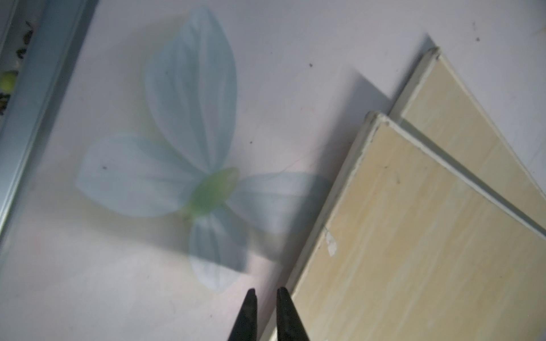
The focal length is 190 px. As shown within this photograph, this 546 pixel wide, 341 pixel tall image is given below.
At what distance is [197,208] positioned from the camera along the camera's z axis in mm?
93

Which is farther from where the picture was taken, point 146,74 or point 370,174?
point 370,174

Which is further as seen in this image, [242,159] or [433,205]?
[433,205]

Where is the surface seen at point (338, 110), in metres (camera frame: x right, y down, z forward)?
(0.037, -0.035, 0.099)

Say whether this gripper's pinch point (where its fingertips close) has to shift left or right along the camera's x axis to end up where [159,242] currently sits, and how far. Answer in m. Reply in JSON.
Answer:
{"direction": "left", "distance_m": 0.052}

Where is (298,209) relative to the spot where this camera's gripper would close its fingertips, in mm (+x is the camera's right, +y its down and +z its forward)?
(17, -36, 11)

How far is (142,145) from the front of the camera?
0.081m

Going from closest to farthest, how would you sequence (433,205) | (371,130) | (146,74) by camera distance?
(146,74) < (371,130) < (433,205)

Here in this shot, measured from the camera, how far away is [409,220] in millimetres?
120

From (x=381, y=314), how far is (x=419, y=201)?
0.078 metres

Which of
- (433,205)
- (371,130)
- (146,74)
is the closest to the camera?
(146,74)

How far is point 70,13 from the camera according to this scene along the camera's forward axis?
6.9 cm

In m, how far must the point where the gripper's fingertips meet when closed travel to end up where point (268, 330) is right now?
0.040

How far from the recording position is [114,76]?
74 mm

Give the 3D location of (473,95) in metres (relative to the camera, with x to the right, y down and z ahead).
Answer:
(0.126, -0.050, 0.117)

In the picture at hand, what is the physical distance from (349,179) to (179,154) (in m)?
0.084

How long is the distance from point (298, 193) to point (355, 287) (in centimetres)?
7.0

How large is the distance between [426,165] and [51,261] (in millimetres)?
195

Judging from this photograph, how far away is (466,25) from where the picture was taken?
106 millimetres

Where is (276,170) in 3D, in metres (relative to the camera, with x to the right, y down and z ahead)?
(0.005, -0.005, 0.098)

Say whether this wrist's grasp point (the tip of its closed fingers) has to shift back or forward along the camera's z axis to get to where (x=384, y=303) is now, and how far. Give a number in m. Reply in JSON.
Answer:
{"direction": "forward", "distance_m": 0.036}

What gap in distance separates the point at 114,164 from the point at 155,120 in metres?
0.024

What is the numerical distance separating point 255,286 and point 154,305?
5.3 centimetres

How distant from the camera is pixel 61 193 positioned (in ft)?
0.256

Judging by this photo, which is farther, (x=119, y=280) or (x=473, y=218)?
(x=473, y=218)

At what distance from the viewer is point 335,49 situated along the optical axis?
0.092 metres

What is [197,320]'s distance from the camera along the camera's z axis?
0.107 meters
